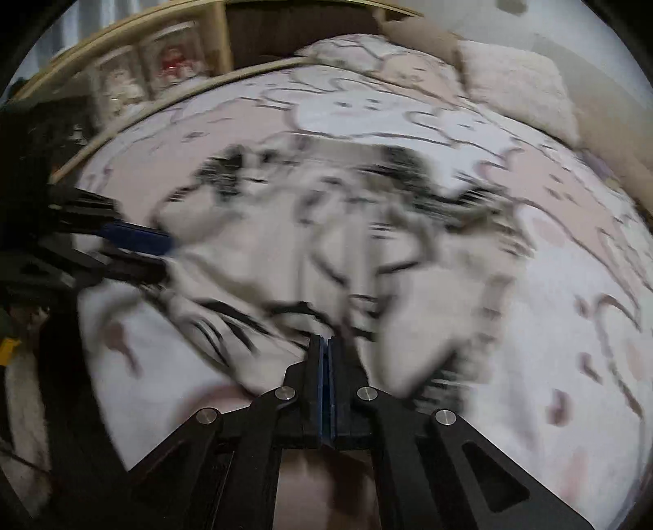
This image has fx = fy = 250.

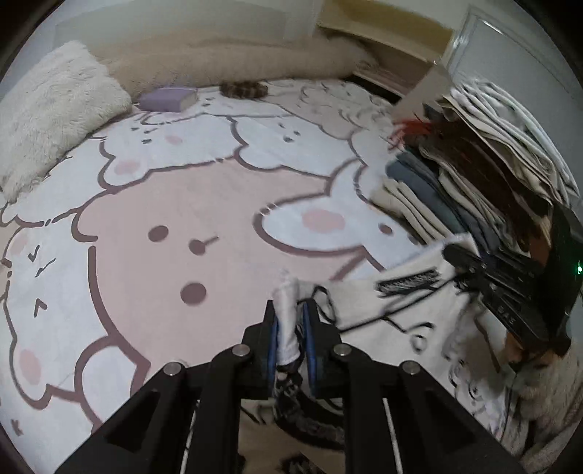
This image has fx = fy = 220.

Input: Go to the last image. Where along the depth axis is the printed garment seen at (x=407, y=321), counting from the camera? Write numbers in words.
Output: Seventeen centimetres.
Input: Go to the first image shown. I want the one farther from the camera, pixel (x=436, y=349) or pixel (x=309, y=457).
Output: Pixel (x=436, y=349).
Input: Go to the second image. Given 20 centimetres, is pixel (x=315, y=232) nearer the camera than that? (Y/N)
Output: N.
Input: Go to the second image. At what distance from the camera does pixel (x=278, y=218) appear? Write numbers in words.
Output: Twenty-seven centimetres.
